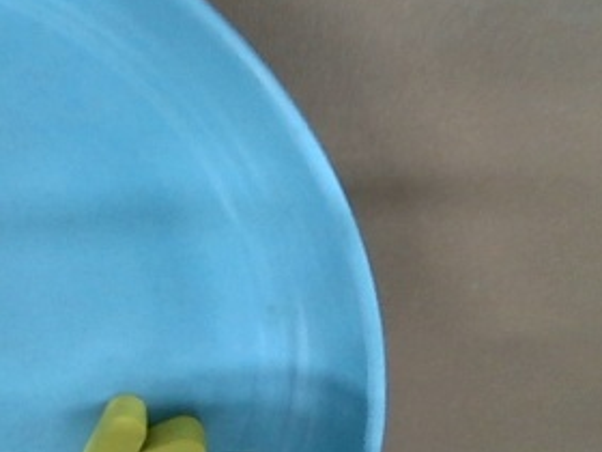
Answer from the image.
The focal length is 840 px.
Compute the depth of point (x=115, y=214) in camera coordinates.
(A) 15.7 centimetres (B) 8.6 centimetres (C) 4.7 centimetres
(A) 15.7 centimetres
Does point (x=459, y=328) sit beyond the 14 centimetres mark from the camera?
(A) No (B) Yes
(B) Yes
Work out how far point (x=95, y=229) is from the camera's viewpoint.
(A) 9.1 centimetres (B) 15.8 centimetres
(B) 15.8 centimetres
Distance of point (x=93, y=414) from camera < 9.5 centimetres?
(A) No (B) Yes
(A) No
